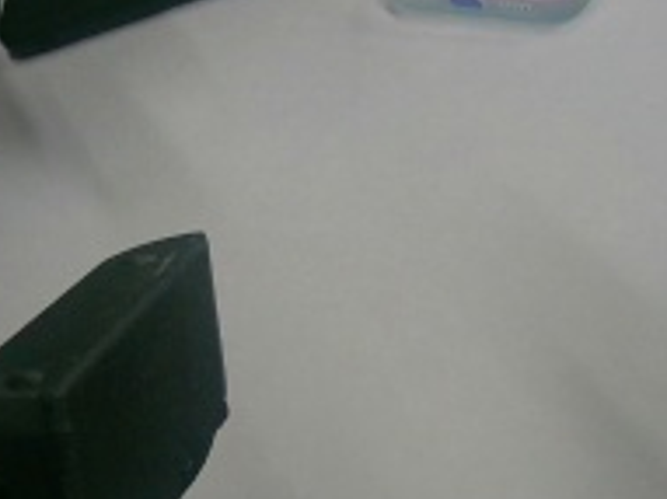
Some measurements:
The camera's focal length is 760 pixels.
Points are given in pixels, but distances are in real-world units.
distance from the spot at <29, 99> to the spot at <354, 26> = 0.135m
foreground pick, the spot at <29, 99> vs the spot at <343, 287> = The spot at <343, 287>
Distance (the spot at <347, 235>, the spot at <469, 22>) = 0.085m
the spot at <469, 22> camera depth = 0.247m
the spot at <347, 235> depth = 0.220m
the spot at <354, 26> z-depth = 0.268m
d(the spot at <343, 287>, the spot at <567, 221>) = 0.063m
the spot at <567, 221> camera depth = 0.192m
